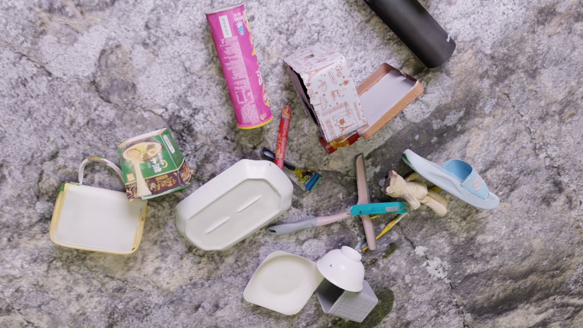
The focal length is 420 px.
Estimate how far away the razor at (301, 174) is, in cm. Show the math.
Edge pixels: (263, 147), (316, 185)
Actual size across the view ≈ 13.7 cm
Size in the image = √((316 - 263)² + (185 - 147)²) = 65 px
Distance = focal length · actual size / size in the image = 420 · 13.7 / 65 = 88.5 cm
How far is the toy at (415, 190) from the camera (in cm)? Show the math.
Edge pixels: (384, 183), (447, 209)
Actual size across the view ≈ 15.1 cm
Size in the image = √((447 - 384)² + (209 - 183)²) = 68 px
Distance = focal length · actual size / size in the image = 420 · 15.1 / 68 = 93.3 cm
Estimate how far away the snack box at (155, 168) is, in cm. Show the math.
Edge pixels: (125, 188), (192, 169)
Actual size across the view ≈ 12.9 cm
Size in the image = √((192 - 125)² + (188 - 169)²) = 70 px
Distance = focal length · actual size / size in the image = 420 · 12.9 / 70 = 77.4 cm
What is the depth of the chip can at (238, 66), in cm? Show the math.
Edge pixels: (224, 7), (255, 128)
Actual size across the view ≈ 22.4 cm
Size in the image = √((255 - 224)² + (128 - 7)²) = 125 px
Distance = focal length · actual size / size in the image = 420 · 22.4 / 125 = 75.3 cm
